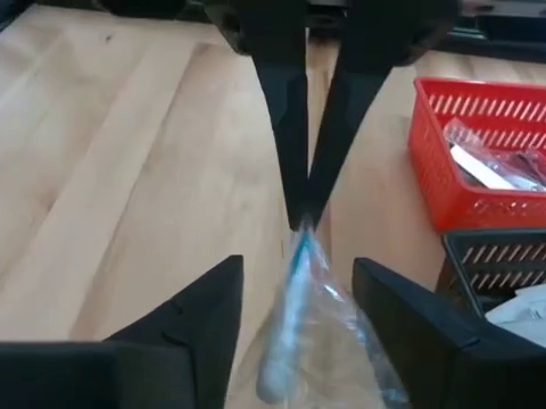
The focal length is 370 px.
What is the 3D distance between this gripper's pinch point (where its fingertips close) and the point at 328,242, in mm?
133

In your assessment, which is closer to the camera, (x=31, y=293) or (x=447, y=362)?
(x=447, y=362)

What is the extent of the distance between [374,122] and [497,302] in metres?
0.174

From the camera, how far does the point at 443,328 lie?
2.52 inches

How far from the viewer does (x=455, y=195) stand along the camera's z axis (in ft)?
0.709

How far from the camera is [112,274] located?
0.213 m

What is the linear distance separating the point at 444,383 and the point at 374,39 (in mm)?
90

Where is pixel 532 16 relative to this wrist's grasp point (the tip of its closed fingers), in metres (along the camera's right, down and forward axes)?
(0.075, -0.081, 0.012)

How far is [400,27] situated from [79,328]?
20.0cm

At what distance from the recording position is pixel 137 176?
0.860ft

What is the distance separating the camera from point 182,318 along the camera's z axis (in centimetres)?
6.7

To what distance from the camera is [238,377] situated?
0.602 feet

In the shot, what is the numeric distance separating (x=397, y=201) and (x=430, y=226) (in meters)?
0.028

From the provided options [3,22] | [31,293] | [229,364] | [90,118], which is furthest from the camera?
[3,22]

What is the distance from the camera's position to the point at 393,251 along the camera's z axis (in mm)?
239

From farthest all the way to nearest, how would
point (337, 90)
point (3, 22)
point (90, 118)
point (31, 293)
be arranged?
point (3, 22) → point (90, 118) → point (31, 293) → point (337, 90)

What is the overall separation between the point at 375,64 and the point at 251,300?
0.144m

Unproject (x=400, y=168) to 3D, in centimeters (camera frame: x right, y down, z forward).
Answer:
(10.0, -2.8, 28.9)

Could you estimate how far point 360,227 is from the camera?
24.9 cm

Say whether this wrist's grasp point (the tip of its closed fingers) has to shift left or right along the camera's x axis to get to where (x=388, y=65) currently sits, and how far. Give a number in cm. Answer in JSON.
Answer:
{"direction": "right", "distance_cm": 2.5}

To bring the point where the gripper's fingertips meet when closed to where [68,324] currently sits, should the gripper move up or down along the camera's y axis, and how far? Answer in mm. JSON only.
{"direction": "down", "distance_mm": 44}

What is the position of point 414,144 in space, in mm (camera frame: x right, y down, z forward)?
(108, -46, 283)

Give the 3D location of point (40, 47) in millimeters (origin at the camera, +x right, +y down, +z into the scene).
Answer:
(-228, -154, 359)

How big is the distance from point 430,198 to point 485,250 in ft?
0.215

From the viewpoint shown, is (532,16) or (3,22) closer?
(532,16)

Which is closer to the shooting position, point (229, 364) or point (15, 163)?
point (229, 364)

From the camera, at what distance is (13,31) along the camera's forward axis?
376 millimetres
